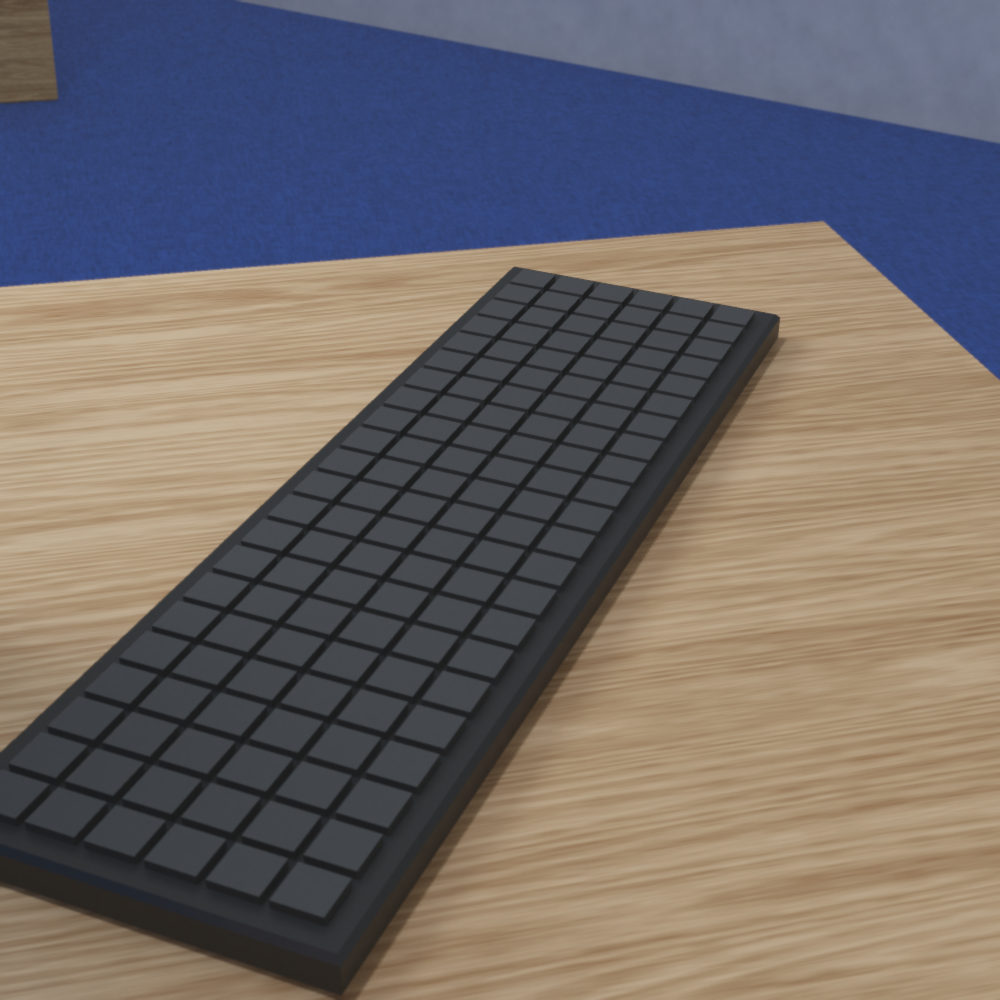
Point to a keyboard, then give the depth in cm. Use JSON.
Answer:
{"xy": [373, 632], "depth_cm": 56.9}

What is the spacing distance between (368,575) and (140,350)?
0.232 m

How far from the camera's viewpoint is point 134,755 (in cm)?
51.5

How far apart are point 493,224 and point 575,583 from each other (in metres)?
2.290

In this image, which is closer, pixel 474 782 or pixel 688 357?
pixel 474 782

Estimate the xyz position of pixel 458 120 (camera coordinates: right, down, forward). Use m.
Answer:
(-0.077, -0.701, 3.282)

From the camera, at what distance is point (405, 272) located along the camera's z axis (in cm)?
86.2

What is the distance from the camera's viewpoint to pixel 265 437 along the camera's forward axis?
0.715 metres

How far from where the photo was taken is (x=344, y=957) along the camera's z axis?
452 mm

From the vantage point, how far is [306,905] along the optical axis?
0.461 metres

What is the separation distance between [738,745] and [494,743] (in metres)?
0.078

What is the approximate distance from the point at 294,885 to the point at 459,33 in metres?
3.415

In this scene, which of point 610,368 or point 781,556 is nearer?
point 781,556

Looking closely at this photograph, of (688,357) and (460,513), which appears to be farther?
(688,357)

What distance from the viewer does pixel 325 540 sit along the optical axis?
2.021 feet

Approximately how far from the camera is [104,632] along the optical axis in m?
0.595

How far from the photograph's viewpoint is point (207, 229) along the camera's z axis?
9.180ft

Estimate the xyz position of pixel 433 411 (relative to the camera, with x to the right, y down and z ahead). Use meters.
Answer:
(-0.026, -0.035, 0.701)
